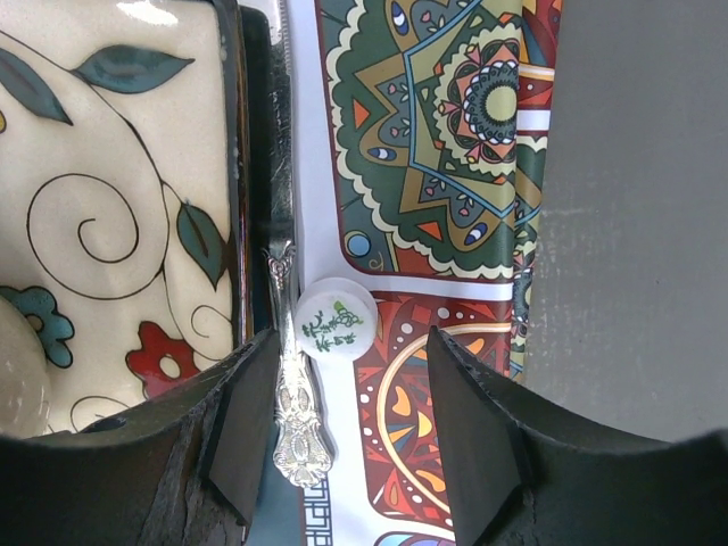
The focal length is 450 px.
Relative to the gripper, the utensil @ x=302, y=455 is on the left.
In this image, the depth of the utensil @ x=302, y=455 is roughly 19 cm.
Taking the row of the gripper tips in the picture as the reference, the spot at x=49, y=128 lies above it.
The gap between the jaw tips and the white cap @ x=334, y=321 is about 1 cm.
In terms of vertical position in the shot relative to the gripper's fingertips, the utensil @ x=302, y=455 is further down.
